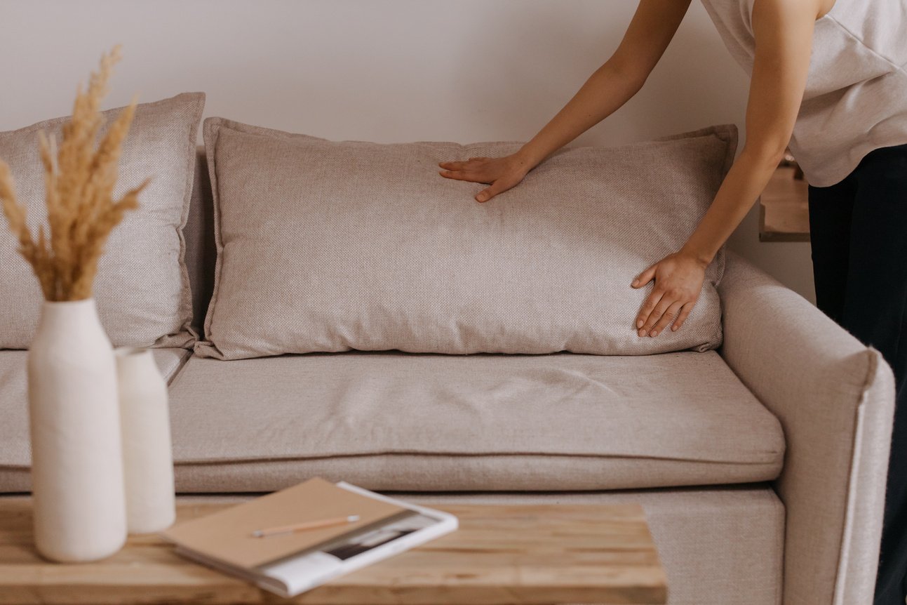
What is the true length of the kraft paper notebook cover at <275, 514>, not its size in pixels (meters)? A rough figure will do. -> roughly 0.27 m
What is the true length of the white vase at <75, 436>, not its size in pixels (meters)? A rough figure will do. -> roughly 0.28 m
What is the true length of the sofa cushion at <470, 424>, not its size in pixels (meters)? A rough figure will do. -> roughly 0.87 m
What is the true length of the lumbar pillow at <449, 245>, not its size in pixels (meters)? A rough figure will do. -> roughly 0.85 m
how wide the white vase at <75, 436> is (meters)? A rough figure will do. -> roughly 0.09 m
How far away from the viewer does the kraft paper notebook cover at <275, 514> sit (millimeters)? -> roughly 1528 mm
